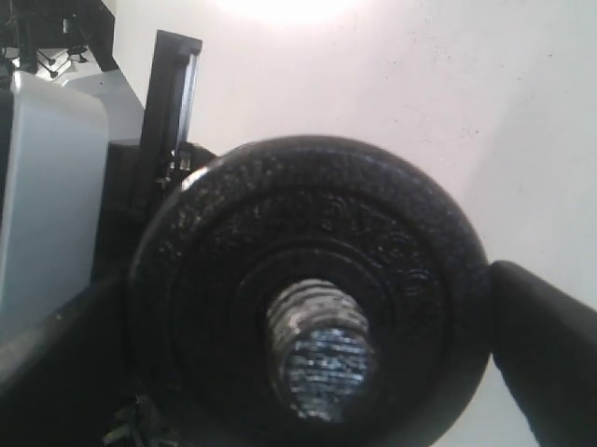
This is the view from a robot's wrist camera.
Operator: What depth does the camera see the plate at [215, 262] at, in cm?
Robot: 9.6 centimetres
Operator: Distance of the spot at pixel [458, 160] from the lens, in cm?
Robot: 27.2 centimetres
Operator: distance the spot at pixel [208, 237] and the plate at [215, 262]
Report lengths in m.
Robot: 0.006 metres
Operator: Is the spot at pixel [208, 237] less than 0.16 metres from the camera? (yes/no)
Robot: yes
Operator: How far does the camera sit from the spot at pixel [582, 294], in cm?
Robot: 21.4 centimetres
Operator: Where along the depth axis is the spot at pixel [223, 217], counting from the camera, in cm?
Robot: 9.5 centimetres
